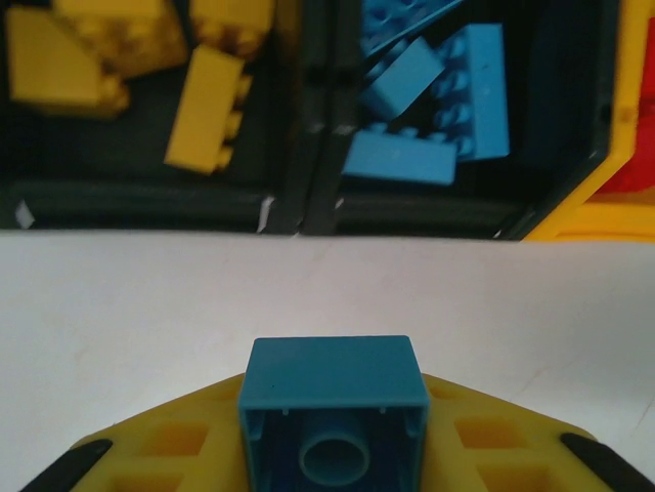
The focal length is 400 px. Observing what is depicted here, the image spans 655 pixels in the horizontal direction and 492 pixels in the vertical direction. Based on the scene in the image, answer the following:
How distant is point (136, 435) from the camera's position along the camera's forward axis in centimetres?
6.6

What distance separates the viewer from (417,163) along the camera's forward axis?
0.623 feet

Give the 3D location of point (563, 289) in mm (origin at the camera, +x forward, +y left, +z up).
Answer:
(262, -155, -29)

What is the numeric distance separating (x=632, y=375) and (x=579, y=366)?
0.05 meters

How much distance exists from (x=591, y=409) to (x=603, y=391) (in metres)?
0.02

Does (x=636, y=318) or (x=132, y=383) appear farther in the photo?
(x=636, y=318)

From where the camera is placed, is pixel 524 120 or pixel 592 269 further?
pixel 592 269

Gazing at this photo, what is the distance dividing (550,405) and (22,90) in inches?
13.09

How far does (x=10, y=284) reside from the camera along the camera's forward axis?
181 mm

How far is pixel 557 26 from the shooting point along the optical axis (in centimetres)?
18.0

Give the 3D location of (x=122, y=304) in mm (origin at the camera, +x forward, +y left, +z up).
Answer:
(194, 100, -29)

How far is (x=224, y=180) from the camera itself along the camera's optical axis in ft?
0.65

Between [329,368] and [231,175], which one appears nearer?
[329,368]

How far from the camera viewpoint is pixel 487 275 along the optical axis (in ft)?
0.81

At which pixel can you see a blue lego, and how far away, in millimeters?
(332, 396), 68 millimeters

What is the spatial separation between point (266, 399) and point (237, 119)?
13.6 cm

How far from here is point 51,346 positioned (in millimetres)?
188

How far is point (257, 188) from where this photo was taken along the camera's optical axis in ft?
0.54
